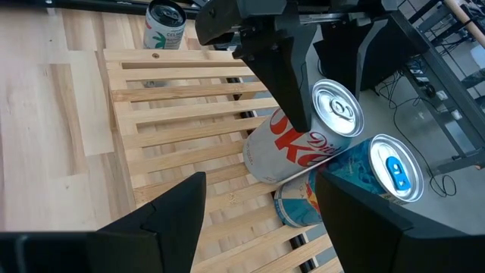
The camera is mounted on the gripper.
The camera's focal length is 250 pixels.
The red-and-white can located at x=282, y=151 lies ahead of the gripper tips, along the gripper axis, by 10.8 cm.
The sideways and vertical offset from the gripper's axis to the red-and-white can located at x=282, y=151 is 2.7 cm right and 3.3 cm down.
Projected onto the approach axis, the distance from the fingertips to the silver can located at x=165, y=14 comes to 30.5 cm.
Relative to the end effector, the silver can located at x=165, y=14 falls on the left.
